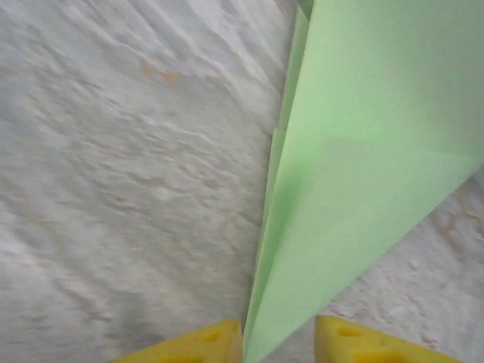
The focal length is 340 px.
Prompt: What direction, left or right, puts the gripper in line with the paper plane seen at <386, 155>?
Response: right

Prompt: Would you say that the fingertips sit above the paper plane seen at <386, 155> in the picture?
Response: no

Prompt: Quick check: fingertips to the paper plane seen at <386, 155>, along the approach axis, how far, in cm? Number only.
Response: 5.6

